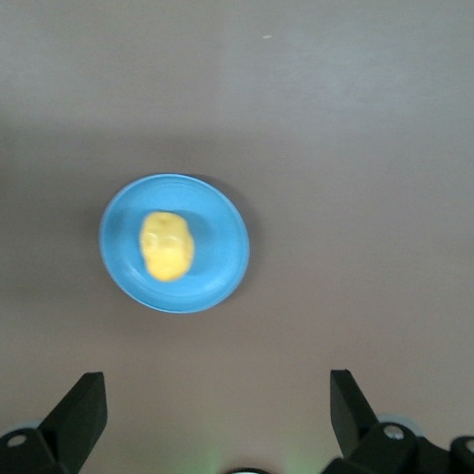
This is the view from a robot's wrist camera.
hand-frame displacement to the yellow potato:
0.082 metres to the left, 0.013 metres up and 0.319 metres forward
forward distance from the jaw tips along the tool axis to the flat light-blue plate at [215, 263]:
0.371 metres
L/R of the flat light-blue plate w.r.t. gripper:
left
